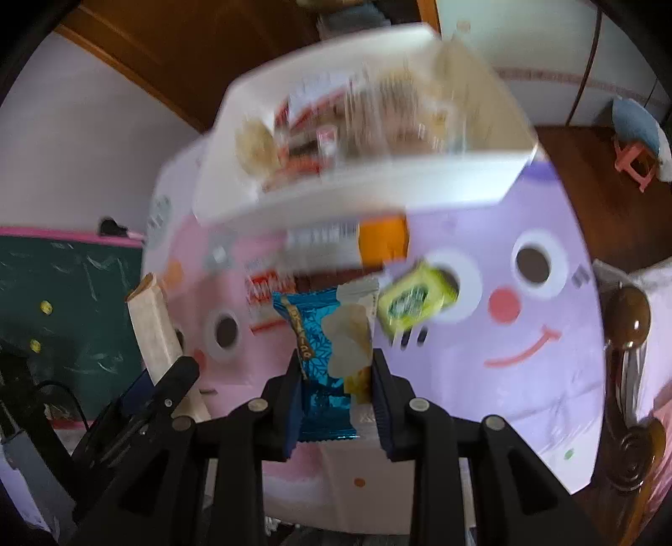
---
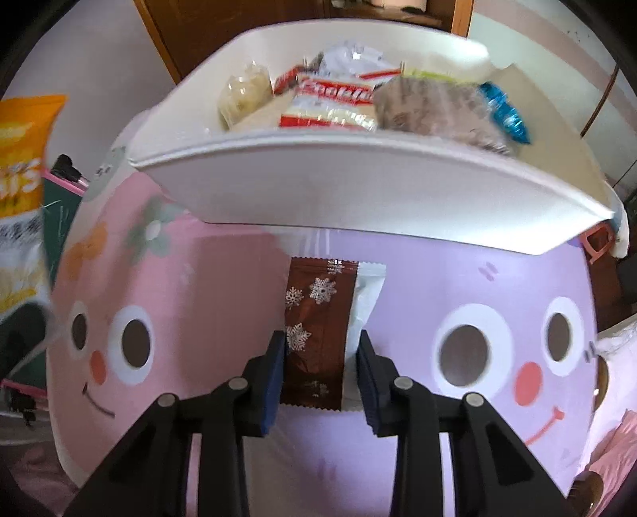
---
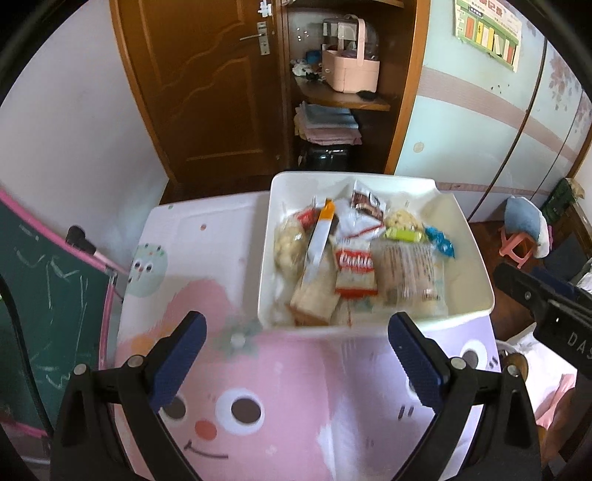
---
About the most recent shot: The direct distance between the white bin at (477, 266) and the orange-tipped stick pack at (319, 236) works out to 0.248m.
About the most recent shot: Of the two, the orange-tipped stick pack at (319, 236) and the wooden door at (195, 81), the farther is the wooden door.
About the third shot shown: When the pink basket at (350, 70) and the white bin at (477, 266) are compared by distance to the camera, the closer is the white bin.
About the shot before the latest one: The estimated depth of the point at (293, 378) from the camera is 0.100m.
